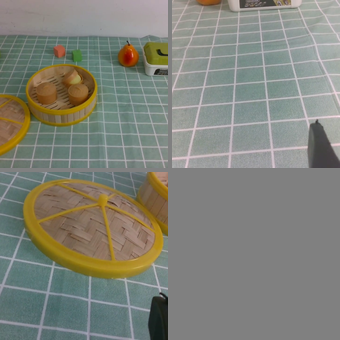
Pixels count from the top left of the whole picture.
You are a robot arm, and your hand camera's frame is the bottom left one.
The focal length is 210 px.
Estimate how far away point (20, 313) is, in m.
0.207
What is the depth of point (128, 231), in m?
0.303
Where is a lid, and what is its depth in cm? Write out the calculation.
Position in the image: (92, 230)
Edges: (24, 201), (157, 256)
Apparent size = sqrt((157 - 24)^2 + (256 - 201)^2) = 144 px
Actual size ≈ 20.5 cm
Depth = focal length * actual size / apparent size = 210 * 20.5 / 144 = 29.9 cm
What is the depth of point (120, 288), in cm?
26.2
